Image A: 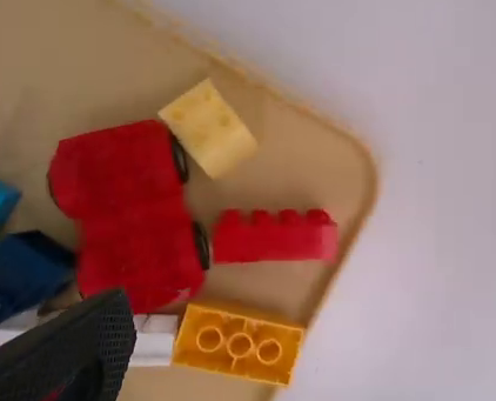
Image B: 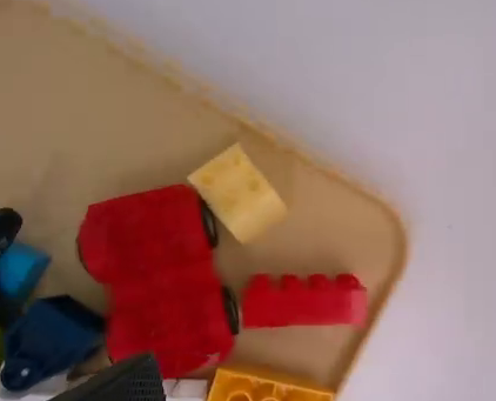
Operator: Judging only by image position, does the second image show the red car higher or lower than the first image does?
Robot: lower
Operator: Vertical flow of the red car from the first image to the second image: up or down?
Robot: down
